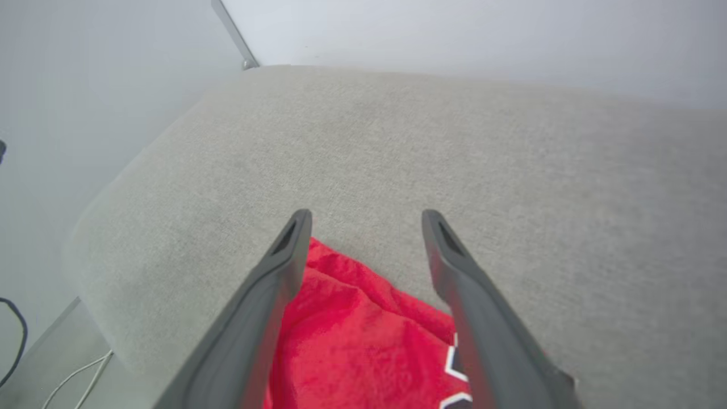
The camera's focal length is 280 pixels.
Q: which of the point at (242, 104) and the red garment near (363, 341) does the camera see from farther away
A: the point at (242, 104)
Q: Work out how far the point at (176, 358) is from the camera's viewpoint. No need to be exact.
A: ~25cm
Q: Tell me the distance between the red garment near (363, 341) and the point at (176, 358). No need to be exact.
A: ~20cm
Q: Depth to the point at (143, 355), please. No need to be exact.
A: ~26cm
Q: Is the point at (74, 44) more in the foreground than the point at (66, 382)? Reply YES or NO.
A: YES
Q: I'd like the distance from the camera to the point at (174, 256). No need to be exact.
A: ~31cm
